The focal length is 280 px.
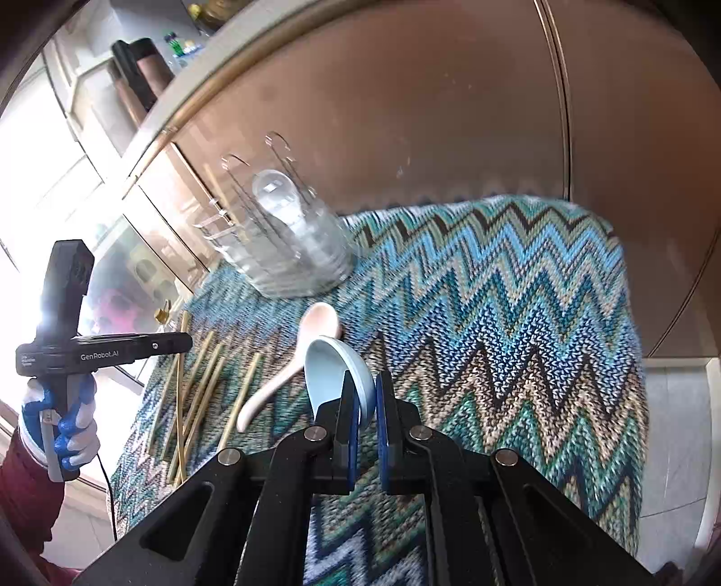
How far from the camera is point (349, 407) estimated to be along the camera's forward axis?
0.090 m

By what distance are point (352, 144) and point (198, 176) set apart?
317 millimetres

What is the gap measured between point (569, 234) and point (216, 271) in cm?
53.1

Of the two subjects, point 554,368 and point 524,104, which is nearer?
point 554,368

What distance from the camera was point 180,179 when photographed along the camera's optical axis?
1.377 ft

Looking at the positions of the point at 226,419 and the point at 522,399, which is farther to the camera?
the point at 226,419

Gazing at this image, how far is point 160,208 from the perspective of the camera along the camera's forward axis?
1.715ft

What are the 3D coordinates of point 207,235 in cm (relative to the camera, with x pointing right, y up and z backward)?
(-17.3, 7.8, -26.0)

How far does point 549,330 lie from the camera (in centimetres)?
16.7

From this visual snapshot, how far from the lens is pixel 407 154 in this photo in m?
0.287

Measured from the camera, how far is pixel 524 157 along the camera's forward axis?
236mm

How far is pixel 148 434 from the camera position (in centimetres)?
27.1

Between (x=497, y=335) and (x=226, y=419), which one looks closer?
(x=497, y=335)

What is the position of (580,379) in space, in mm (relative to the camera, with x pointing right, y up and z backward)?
(142, -49, -141)

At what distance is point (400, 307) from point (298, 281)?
11.5 cm

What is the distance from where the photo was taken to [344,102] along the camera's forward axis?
250 millimetres

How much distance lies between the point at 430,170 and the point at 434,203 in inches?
1.96

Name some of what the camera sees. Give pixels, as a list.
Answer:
- pale blue soup spoon (336, 374)
